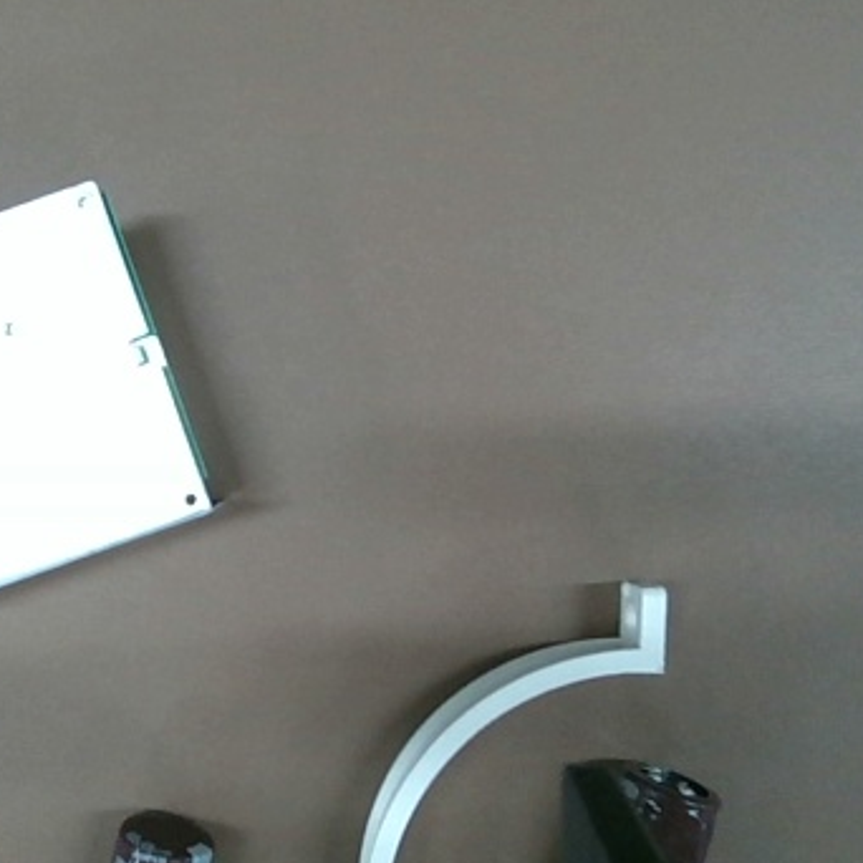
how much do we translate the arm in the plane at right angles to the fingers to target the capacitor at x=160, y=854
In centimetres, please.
4.1 left, then 6.9 down

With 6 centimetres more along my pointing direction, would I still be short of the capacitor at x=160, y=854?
Yes

